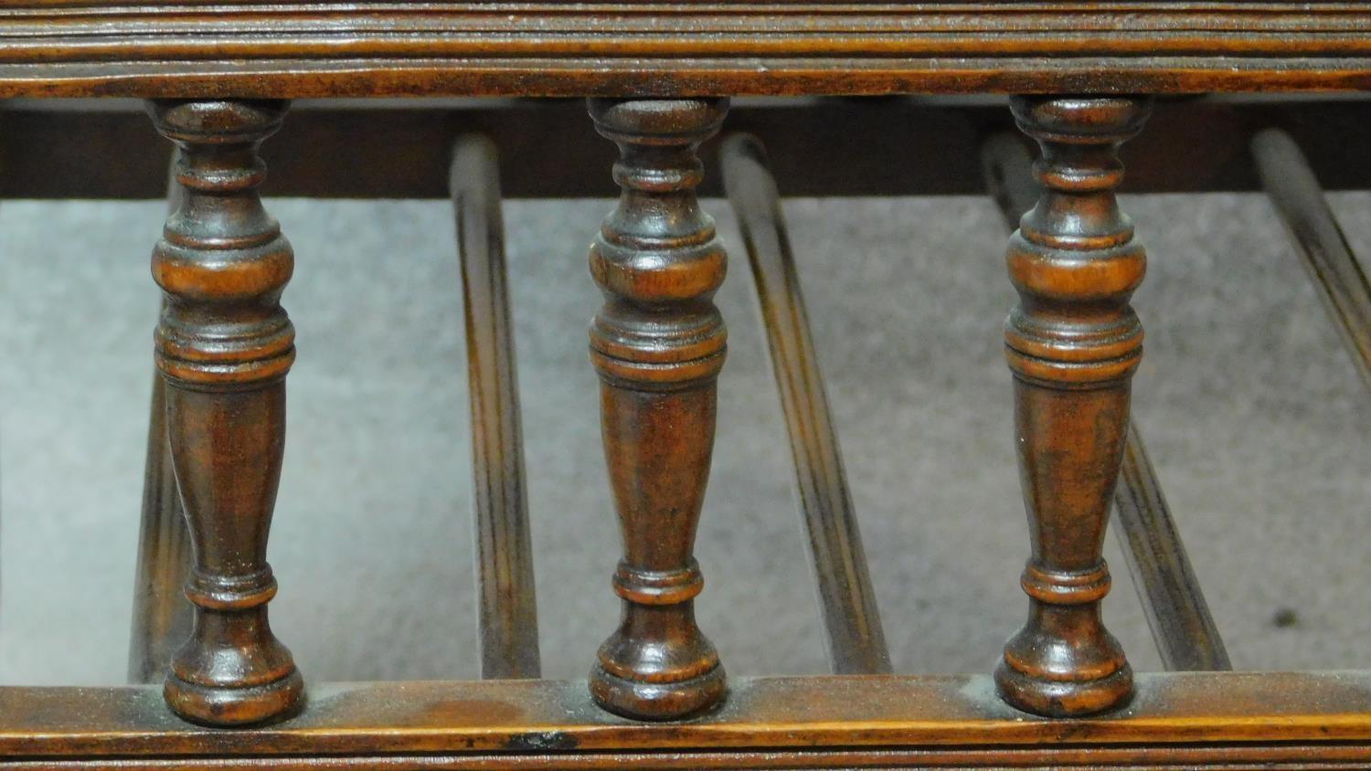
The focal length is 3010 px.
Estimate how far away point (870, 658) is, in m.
0.707
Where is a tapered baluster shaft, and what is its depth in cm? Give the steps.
Pixel: (225, 406)
Edges: (219, 106), (236, 724)
Apparent span = √((236 − 219)² + (724 − 106)²) = 618 px
True span ≈ 13.0 cm
Depth = focal length × true span / apparent span = 3010 × 13.0 / 618 = 63.3 cm
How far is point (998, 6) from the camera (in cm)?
61.1
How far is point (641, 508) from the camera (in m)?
0.647
